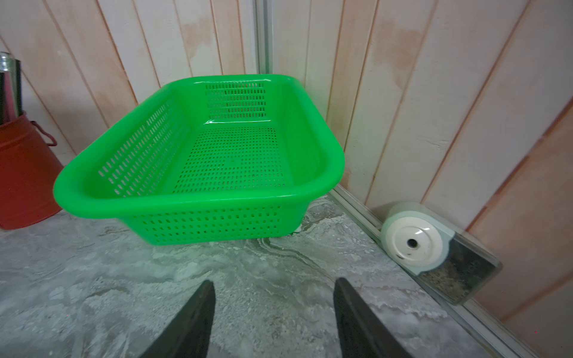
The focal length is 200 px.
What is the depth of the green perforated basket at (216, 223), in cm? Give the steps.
Real span ≈ 26.9 cm
Edges: (62, 170), (342, 148)
Span in pixels = √((342 - 62)² + (170 - 148)²) = 281 px
Depth = focal length · real span / span in pixels = 200 · 26.9 / 281 = 19.1 cm
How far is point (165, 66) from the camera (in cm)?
41.1
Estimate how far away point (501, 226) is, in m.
0.195
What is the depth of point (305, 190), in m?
0.168
